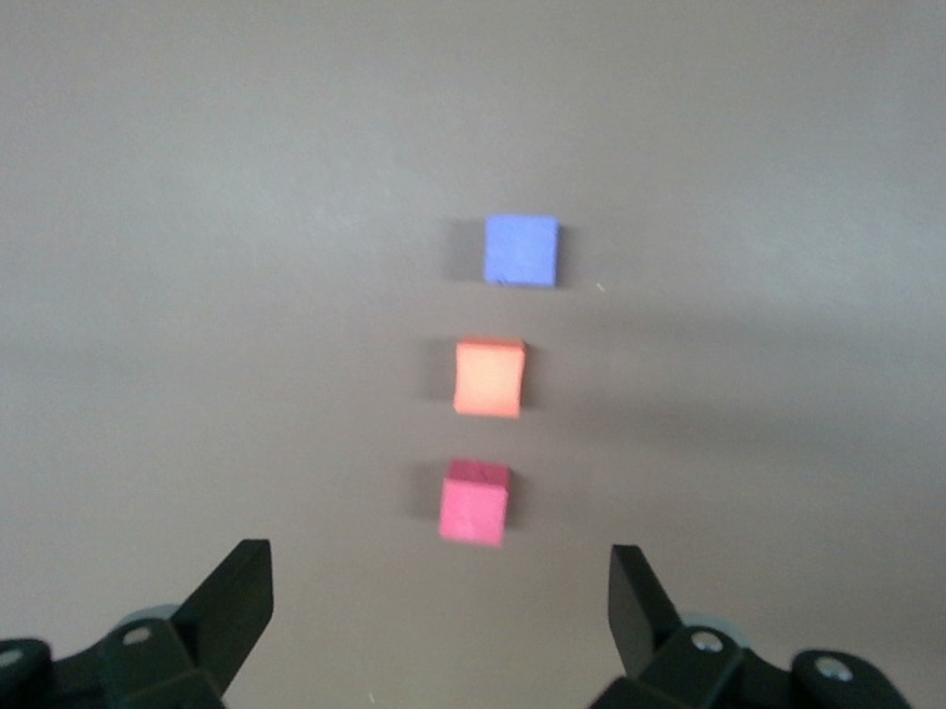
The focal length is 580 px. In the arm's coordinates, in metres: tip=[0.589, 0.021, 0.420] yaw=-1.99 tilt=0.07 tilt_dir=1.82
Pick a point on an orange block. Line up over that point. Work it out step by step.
Orange block: at (491, 377)
Spot straight below the gripper: (490, 373)
Error right in the picture: about 0.002 m
Error up in the picture: about -0.004 m
Picture right, in the arm's axes = (cos(yaw), sin(yaw)) = (cos(-1.99), sin(-1.99)) = (-0.407, -0.913)
Picture up, in the arm's axes = (-sin(yaw), cos(yaw)) = (0.913, -0.407)
Move = error right * picture right + error up * picture up = 0.002 * (-0.407, -0.913) + (-0.004) * (0.913, -0.407) = (-0.004, 0.000) m
Target = tip + move = (0.589, 0.021) + (-0.004, 0.000) = (0.585, 0.021) m
Length of the move = sqrt((-0.004)^2 + 0.000^2) = 0.004 m
Lined up before moving (within 0.02 m)? 0.004 < 0.02, so yes
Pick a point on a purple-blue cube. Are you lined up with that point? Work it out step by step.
Purple-blue cube: at (522, 251)
Spot straight below the gripper: (490, 373)
Error right in the picture: about 0.031 m
Error up in the picture: about 0.110 m
Picture right, in the arm's axes = (cos(yaw), sin(yaw)) = (cos(-1.99), sin(-1.99)) = (-0.407, -0.913)
Picture up, in the arm's axes = (-sin(yaw), cos(yaw)) = (0.913, -0.407)
Move = error right * picture right + error up * picture up = 0.031 * (-0.407, -0.913) + 0.110 * (0.913, -0.407) = (0.088, -0.073) m
Target = tip + move = (0.589, 0.021) + (0.088, -0.073) = (0.677, -0.052) m
Length of the move = sqrt(0.088^2 + (-0.073)^2) = 0.114 m
Lined up (within 0.02 m)? 0.114 >= 0.02, so no
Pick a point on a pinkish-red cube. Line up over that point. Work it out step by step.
Pinkish-red cube: at (476, 504)
Spot straight below the gripper: (490, 373)
Error right in the picture: about -0.015 m
Error up in the picture: about -0.127 m
Picture right, in the arm's axes = (cos(yaw), sin(yaw)) = (cos(-1.99), sin(-1.99)) = (-0.407, -0.913)
Picture up, in the arm's axes = (-sin(yaw), cos(yaw)) = (0.913, -0.407)
Move = error right * picture right + error up * picture up = -0.015 * (-0.407, -0.913) + (-0.127) * (0.913, -0.407) = (-0.110, 0.065) m
Target = tip + move = (0.589, 0.021) + (-0.110, 0.065) = (0.479, 0.086) m
Length of the move = sqrt((-0.110)^2 + 0.065^2) = 0.128 m
Lined up before moving (within 0.02 m)? 0.128 >= 0.02, so no
